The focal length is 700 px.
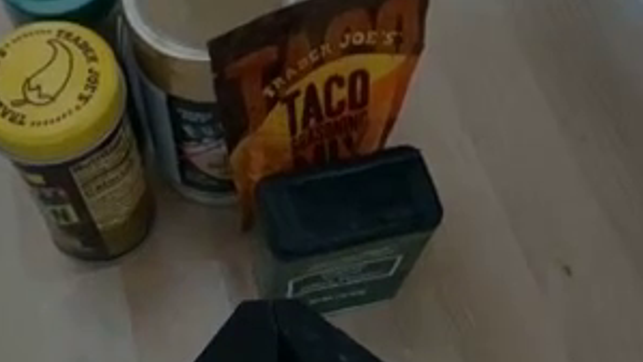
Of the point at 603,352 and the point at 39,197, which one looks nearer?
the point at 39,197

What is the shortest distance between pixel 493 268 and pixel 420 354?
5.2 cm

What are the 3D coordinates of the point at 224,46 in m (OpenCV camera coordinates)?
(-0.030, -0.041, 0.213)

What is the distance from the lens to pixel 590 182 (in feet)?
1.134

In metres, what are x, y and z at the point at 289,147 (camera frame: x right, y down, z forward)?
(-0.013, -0.012, 0.264)

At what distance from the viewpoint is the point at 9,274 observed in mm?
294

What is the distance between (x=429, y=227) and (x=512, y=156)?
12.1cm

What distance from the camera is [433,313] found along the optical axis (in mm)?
308

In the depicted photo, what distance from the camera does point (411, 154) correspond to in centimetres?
25.0

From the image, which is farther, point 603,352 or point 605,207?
point 605,207

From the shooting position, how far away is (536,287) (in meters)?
0.319

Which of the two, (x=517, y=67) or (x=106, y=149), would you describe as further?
(x=517, y=67)

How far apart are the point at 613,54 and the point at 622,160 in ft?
0.200

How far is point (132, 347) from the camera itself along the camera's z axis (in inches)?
11.28

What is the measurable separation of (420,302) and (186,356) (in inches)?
4.07

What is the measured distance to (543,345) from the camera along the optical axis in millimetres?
307

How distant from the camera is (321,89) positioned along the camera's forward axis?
25.1cm

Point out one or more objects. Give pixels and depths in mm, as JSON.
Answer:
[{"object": "orange taco-mix packet", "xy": [330, 67], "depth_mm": 245}, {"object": "yellow-lidded jar", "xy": [54, 123], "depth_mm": 208}, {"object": "small dark green box", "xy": [349, 225], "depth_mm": 233}, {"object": "tan-lidded jar", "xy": [205, 1], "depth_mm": 234}]
